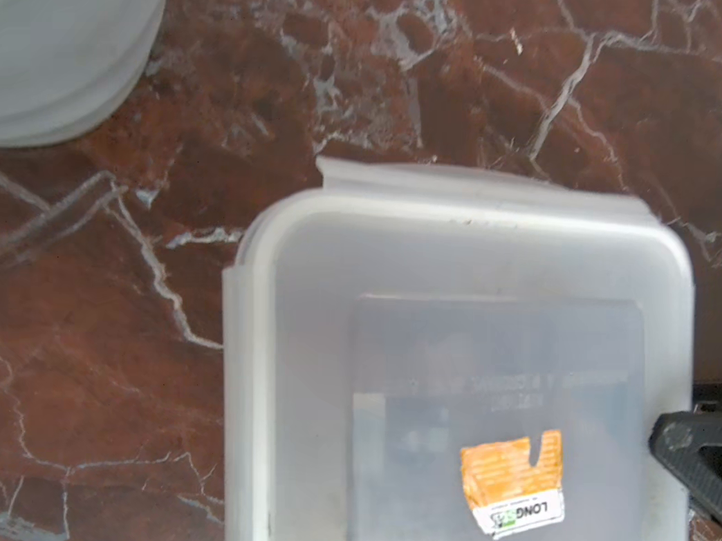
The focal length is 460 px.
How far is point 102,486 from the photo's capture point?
0.181 meters

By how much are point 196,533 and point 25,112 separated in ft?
0.507

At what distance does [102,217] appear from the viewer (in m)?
0.190

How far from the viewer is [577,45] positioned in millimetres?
271

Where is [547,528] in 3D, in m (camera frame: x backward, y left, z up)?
(-0.164, -0.070, -0.091)

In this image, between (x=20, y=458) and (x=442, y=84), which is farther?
(x=442, y=84)

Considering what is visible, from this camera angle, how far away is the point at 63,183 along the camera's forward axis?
187 millimetres

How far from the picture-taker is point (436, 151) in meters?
0.238

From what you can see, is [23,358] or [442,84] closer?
[23,358]

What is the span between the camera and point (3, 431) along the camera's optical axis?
0.567 feet

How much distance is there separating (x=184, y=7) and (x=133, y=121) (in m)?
0.050

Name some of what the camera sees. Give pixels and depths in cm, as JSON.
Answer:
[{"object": "orange sticker", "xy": [511, 479], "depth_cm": 16.3}]

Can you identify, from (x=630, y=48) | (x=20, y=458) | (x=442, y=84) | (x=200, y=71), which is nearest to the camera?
(x=20, y=458)

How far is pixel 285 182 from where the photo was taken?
21.3 cm

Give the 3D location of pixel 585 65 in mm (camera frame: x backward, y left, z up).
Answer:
(-272, -128, 108)

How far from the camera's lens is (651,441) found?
0.537 ft

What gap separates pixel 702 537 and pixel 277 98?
0.359m

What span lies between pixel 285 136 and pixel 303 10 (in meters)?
0.054
